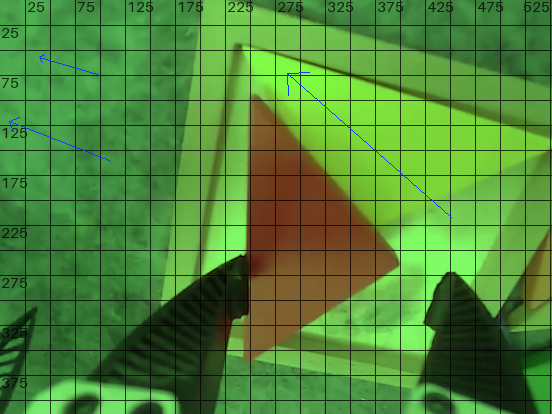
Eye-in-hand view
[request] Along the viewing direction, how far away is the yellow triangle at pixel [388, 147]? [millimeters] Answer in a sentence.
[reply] The yellow triangle at pixel [388, 147] sits about 113 mm away.
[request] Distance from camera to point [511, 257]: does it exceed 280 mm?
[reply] Nope
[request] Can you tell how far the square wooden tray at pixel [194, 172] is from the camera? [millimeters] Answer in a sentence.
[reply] It's about 123 mm away.
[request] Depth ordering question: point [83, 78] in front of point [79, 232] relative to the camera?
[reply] Yep
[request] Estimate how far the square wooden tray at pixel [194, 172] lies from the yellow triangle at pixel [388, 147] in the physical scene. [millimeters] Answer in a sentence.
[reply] That's roughly 59 mm.
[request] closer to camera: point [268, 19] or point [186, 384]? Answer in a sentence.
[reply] That's point [186, 384].
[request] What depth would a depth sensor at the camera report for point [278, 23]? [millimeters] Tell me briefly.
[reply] About 104 mm from the camera.
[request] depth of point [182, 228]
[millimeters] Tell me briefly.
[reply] About 131 mm from the camera.
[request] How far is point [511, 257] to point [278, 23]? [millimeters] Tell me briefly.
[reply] Around 107 mm, point to point.
